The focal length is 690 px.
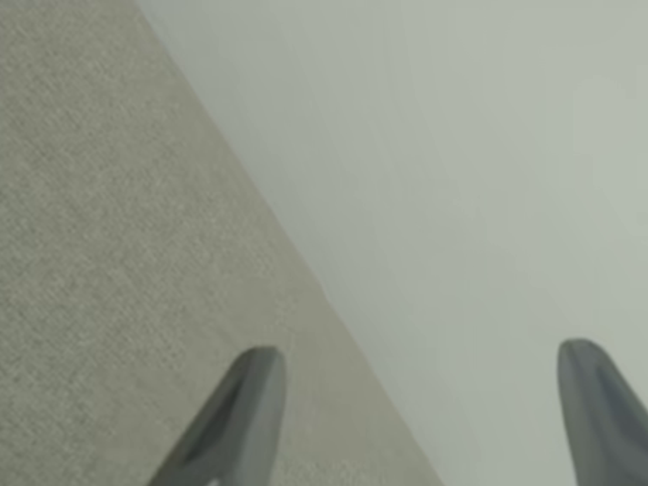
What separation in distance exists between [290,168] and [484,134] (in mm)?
168

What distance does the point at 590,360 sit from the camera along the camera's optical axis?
92 mm

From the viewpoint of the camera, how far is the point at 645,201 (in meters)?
0.60

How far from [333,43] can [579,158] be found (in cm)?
22.7

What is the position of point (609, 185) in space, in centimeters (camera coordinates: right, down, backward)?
(25.3, -5.3, -59.5)

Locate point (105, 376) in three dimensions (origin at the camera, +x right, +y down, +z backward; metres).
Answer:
(-0.073, 0.046, -0.246)

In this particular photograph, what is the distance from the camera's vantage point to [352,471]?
15.26 inches

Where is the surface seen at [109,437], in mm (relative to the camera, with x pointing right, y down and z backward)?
(-69, 64, -235)

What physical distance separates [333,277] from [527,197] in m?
0.20

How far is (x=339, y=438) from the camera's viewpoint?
0.39 meters

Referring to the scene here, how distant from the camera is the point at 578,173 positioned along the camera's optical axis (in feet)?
1.95

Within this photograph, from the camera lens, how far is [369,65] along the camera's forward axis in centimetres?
56.5

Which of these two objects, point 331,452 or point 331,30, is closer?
point 331,452

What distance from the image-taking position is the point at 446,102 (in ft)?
1.88

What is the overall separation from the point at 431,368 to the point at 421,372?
0.041 feet

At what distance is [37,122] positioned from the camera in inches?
10.60

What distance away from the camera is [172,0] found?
55.6cm

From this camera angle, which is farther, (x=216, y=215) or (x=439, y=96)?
(x=439, y=96)

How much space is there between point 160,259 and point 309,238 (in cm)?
35.1

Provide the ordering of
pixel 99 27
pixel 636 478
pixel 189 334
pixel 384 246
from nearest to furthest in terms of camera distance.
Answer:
pixel 636 478
pixel 189 334
pixel 99 27
pixel 384 246

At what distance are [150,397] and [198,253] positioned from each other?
0.292 ft

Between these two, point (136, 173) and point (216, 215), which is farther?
point (216, 215)

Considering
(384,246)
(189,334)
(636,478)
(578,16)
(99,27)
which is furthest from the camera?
(384,246)
